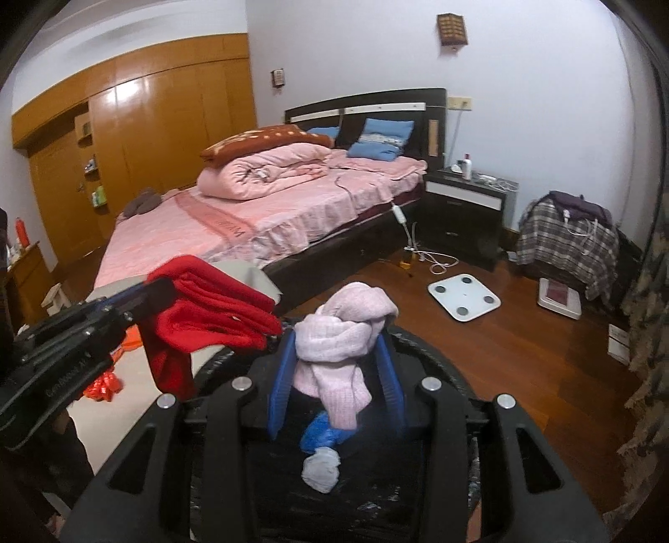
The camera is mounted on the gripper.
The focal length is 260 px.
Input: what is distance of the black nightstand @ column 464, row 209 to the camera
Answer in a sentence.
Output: Relative to the camera, the black nightstand @ column 464, row 209 sits at a depth of 120.1 centimetres.
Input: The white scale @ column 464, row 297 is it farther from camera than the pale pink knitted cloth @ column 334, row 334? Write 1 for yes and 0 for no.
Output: 1
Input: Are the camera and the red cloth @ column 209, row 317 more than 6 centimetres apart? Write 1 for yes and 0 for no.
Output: 1
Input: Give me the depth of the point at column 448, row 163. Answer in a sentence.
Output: From the lens, the point at column 448, row 163 is about 148.1 centimetres away.
